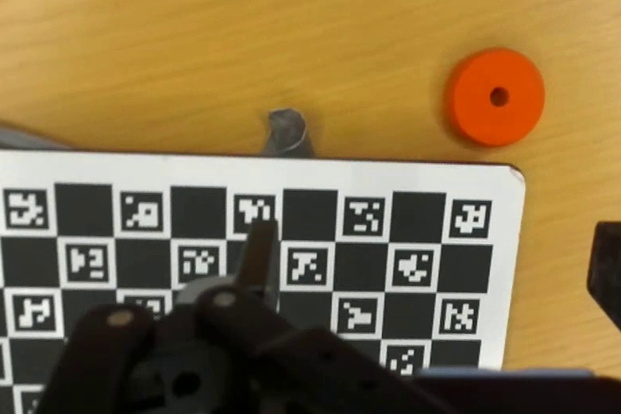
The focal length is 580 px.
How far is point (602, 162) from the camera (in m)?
0.24
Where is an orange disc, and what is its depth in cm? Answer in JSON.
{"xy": [495, 83], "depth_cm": 21.9}
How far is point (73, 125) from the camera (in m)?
0.22
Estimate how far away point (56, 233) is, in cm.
20.9
